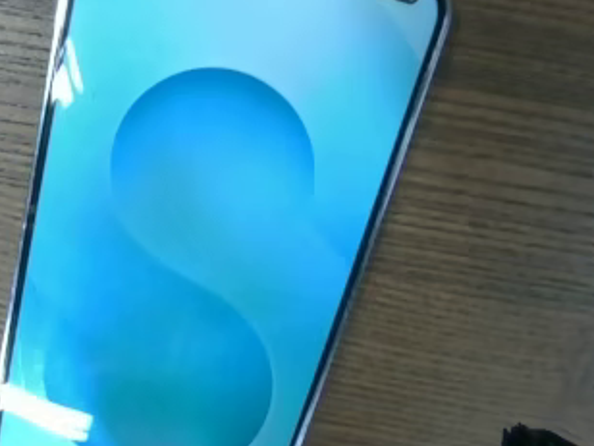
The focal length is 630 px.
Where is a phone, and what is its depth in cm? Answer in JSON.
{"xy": [245, 53], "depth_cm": 11.9}
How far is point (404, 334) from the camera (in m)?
0.14
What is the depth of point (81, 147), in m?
0.13
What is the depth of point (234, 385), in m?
0.14
